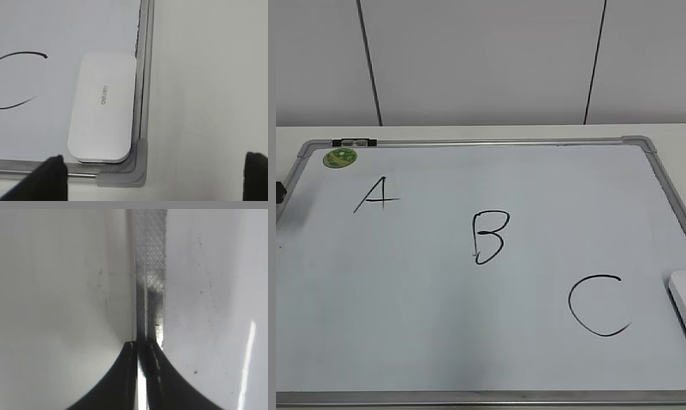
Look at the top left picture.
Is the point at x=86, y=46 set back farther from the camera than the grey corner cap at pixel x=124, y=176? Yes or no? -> yes
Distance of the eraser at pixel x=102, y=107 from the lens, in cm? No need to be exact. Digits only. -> 36
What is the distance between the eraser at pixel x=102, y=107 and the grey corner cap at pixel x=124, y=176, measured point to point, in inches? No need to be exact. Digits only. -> 3
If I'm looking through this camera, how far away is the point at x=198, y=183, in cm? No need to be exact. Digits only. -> 35
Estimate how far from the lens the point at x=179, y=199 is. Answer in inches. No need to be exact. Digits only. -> 13
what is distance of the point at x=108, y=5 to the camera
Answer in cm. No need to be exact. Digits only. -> 47
